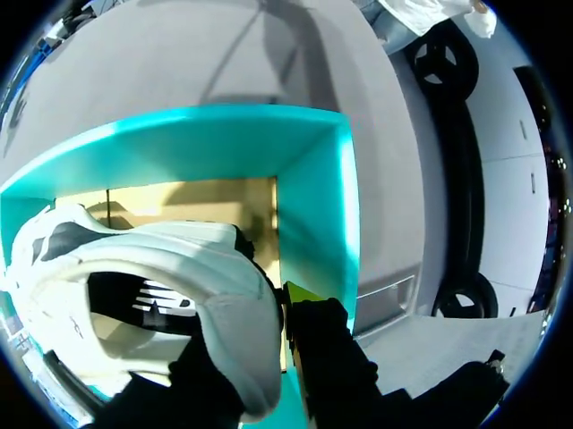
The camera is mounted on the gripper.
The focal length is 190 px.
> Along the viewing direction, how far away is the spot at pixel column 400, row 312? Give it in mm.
Around 276mm.
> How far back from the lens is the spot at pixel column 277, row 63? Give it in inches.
Roughly 8in from the viewpoint.
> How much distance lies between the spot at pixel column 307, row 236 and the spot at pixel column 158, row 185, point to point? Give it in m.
The distance is about 0.17m.
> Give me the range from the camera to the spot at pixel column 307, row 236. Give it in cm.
Its depth is about 13cm.
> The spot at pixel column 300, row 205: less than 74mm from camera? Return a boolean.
False
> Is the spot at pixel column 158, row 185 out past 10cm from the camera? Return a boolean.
True
